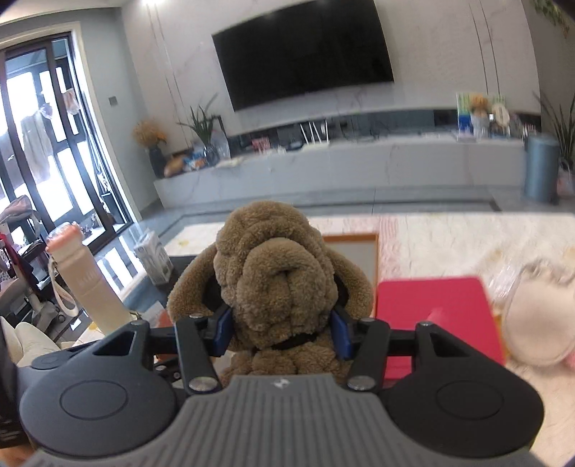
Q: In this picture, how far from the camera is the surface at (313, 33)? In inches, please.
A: 54.6 in.
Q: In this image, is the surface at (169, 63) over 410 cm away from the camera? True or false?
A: False.
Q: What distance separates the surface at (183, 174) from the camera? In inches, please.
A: 88.8 in.
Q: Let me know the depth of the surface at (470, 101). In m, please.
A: 1.309 m.
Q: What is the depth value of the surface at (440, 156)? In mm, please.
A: 1444 mm.
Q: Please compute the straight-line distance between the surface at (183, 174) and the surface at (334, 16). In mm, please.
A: 1792 mm.
